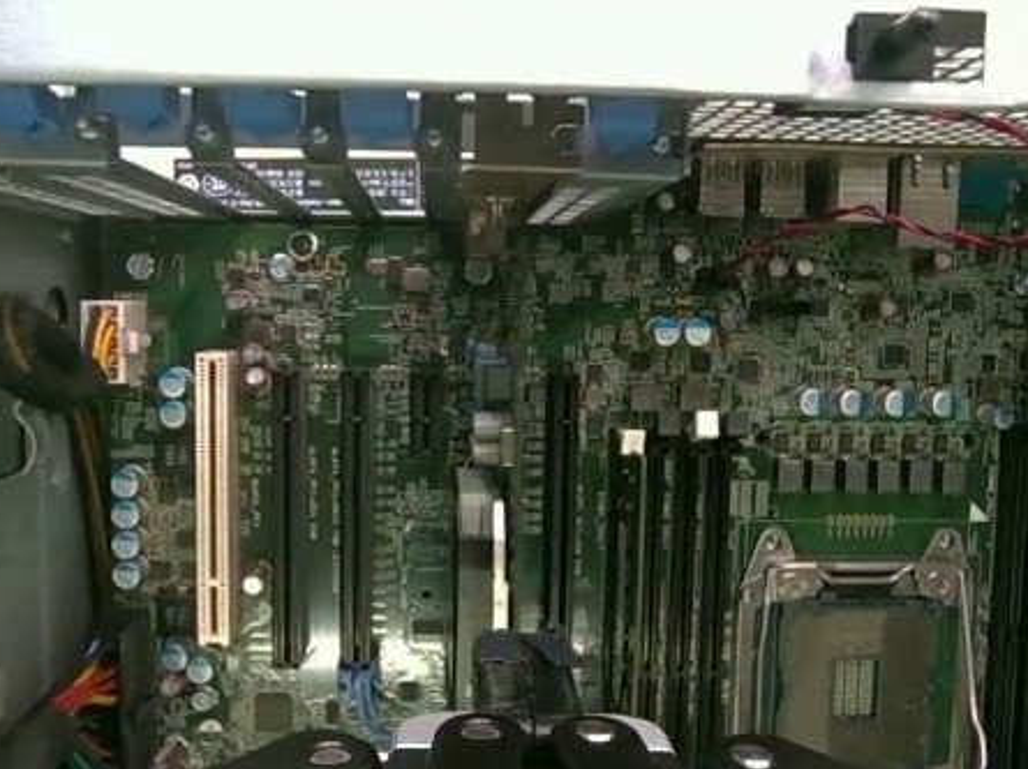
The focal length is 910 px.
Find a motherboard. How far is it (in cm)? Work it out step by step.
Pixel: (682, 439)
Edges: (114, 473), (998, 499)
Size in pixels = sqrt((998 - 114)^2 + (499 - 473)^2) = 884 px
True size ≈ 27.2 cm
Depth = focal length * true size / size in pixels = 910 * 27.2 / 884 = 28.0 cm
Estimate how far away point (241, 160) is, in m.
0.17
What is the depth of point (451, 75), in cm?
12.1
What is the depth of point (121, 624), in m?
0.26
